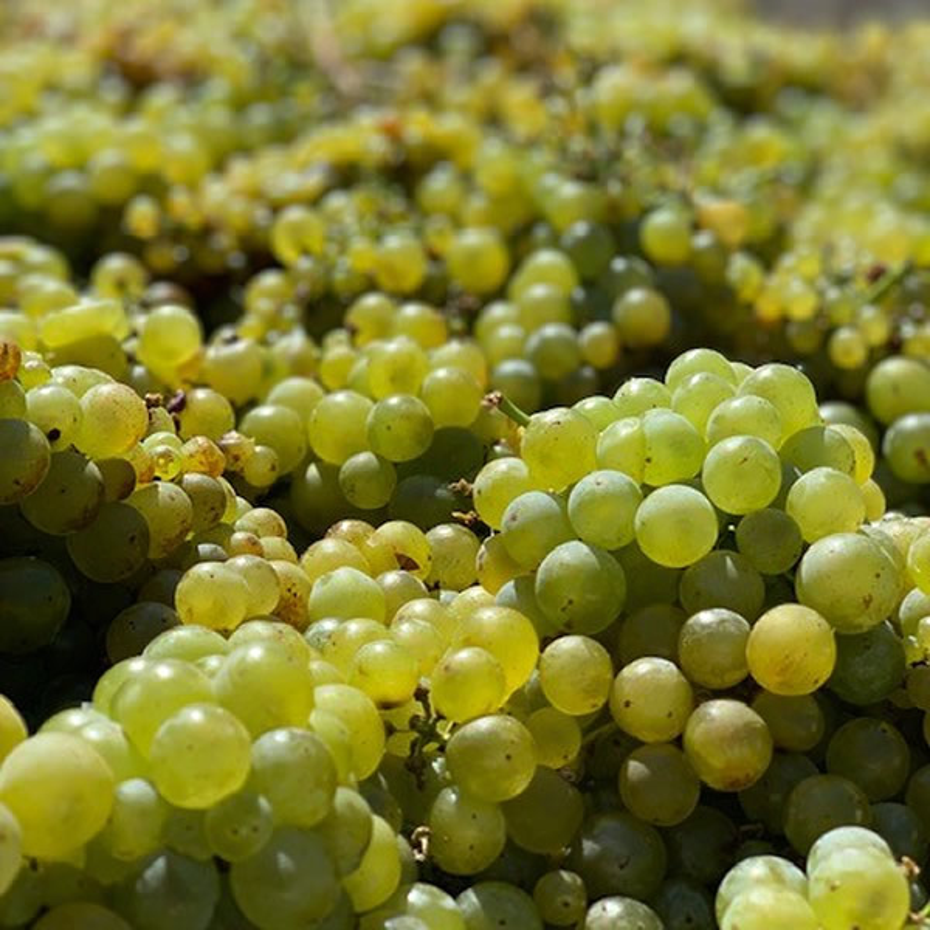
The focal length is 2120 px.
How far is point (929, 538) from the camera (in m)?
0.320
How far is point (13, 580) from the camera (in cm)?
31.3
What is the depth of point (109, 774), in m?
0.271
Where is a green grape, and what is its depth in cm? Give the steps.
Position in the image: (848, 582)
Opposite edges: (805, 555), (893, 608)
Size in the image = sqrt((893 - 805)**2 + (608 - 555)**2) = 103 px
Actual size ~ 1.5 cm
Distance = focal length * actual size / size in the image = 2120 * 1.5 / 103 = 30.9 cm
